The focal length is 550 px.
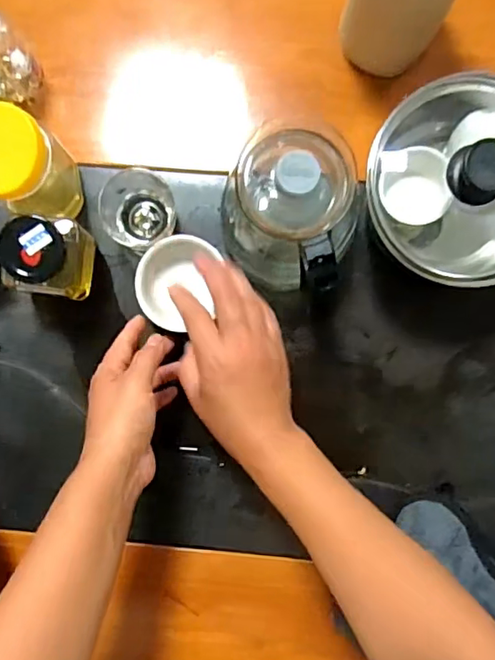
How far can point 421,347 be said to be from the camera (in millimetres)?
541

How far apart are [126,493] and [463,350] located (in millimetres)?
349

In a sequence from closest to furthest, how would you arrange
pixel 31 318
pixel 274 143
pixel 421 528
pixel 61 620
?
pixel 61 620 → pixel 274 143 → pixel 421 528 → pixel 31 318

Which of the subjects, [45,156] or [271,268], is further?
[271,268]

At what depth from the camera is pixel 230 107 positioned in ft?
1.859

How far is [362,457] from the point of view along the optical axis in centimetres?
53.7

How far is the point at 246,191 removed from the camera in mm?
435

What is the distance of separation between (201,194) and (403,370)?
264 mm

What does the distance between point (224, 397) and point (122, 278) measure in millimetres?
207

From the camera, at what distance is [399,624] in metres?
0.319

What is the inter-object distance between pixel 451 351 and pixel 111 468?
0.345 m

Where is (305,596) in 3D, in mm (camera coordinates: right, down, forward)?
(57, 259, 509)

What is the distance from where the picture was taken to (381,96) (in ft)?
1.780

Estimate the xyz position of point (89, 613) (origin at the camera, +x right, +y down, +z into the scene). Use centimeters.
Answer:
(-10.6, 18.9, 34.1)

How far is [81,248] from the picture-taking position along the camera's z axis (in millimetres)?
507

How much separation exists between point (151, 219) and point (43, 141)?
126 mm

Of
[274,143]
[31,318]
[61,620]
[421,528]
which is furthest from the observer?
[31,318]

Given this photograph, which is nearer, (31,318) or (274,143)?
(274,143)

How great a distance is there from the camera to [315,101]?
1.815ft

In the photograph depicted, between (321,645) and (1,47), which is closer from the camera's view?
(321,645)

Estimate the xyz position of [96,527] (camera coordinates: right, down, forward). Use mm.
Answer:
(-104, 136, 359)

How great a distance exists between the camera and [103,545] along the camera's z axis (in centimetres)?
35.9

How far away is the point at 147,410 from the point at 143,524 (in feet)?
0.621
